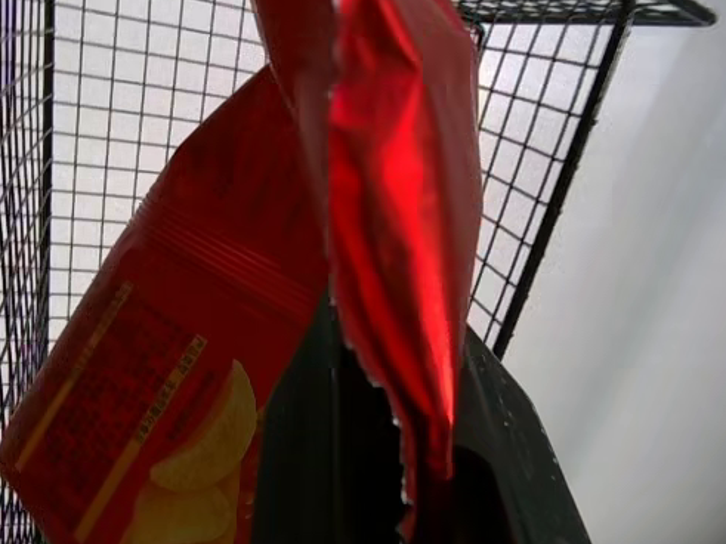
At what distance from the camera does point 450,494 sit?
0.218ft

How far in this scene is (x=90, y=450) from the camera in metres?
0.132

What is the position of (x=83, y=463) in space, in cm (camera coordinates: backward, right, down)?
(-13.2, -6.5, 4.5)

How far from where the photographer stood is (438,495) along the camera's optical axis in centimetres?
6.6

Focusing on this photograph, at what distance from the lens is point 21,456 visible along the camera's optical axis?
0.142 metres

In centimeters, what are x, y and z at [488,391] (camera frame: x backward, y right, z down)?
(-7.7, 1.6, 1.5)

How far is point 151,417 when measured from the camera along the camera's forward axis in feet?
0.420

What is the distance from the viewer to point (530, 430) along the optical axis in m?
0.076

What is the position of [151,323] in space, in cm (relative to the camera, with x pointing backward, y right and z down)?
(-13.3, -4.9, 1.2)

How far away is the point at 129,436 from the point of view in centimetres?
12.9

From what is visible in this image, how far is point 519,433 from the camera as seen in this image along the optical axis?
0.074m

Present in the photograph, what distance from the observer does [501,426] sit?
0.237ft
